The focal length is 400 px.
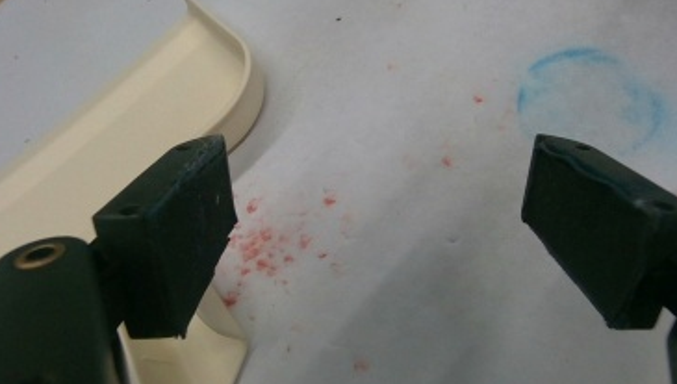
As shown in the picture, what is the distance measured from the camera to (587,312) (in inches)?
4.39

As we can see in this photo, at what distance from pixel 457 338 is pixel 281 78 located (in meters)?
0.135

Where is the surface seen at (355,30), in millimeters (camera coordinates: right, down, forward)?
(8, -76, 188)

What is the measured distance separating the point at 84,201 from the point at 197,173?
134mm

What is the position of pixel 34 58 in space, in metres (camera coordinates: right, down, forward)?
(-0.196, -0.086, 0.267)

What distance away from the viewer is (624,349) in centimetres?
10.5

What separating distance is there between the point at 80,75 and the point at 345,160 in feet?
0.605

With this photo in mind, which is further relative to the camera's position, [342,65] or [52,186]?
[52,186]

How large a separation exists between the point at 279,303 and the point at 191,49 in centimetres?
14.7

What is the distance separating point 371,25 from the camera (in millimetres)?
186

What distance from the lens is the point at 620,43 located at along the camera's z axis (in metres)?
0.143

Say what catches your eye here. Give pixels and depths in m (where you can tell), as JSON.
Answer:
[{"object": "blue ring", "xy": [588, 99]}, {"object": "dustpan", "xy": [134, 119], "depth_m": 0.206}]

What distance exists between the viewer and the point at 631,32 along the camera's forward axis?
143 millimetres

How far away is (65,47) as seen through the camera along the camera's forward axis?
10.29 inches

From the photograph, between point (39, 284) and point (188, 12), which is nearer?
point (39, 284)

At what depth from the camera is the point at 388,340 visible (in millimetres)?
125

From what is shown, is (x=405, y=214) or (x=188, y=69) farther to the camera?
(x=188, y=69)

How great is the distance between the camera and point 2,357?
0.053 meters
